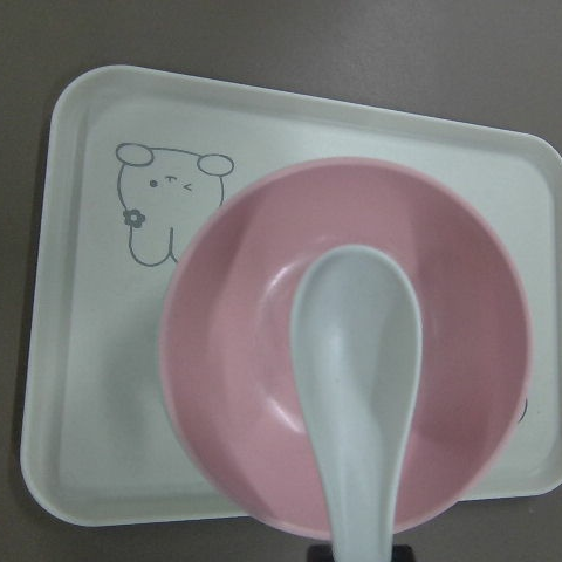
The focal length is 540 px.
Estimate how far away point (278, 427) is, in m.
0.23
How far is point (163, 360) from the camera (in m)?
0.19
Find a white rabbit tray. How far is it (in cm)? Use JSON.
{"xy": [104, 461], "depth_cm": 26.0}
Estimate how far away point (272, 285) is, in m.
0.24
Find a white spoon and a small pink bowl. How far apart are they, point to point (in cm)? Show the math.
White spoon: at (354, 315), depth ≈ 16.8 cm
Small pink bowl: at (226, 375), depth ≈ 22.2 cm
Offset in the image plane ≈ 5.6 cm
Depth offset = 22.2 - 16.8 = 5.4 cm
Distance = √(offset in the image plane² + depth offset²) = √(5.6² + 5.4²) = 7.8 cm
